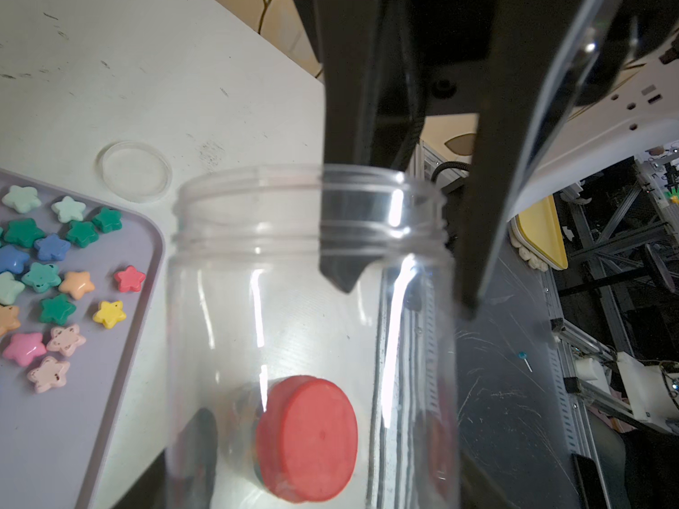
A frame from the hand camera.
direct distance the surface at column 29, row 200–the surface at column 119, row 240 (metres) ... 0.071
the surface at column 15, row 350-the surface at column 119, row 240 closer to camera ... surface at column 15, row 350
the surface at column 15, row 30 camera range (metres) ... 0.289
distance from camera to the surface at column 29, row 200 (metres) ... 0.237
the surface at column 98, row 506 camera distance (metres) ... 0.209
